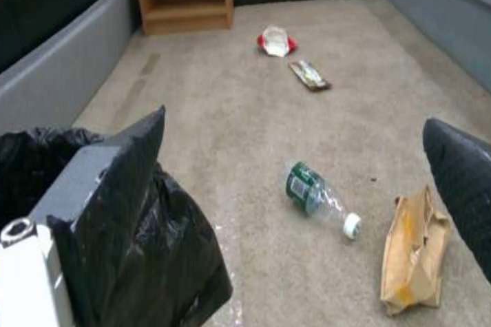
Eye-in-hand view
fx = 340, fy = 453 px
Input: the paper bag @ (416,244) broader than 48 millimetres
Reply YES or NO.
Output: YES
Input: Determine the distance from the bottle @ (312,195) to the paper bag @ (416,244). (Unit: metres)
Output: 0.190 metres
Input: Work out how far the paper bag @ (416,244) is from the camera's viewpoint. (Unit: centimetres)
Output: 51.5 centimetres
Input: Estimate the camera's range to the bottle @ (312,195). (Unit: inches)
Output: 24.9 inches
